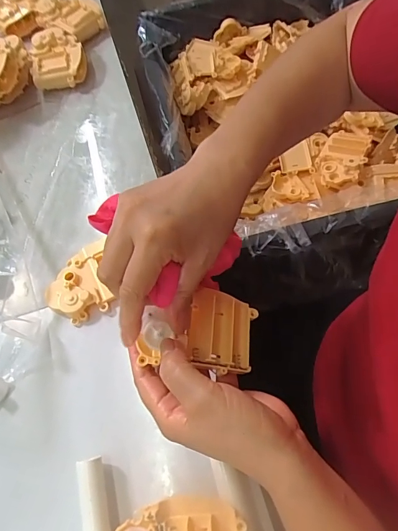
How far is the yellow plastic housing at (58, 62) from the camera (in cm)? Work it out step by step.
Endpoints: (57, 27), (57, 89)
Real span ≈ 8.6 cm
Span in the image = 89 − 27 = 62 px
Focal length ≈ 390 px
Distance = focal length × real span / span in the image = 390 × 8.6 / 62 = 54.1 cm
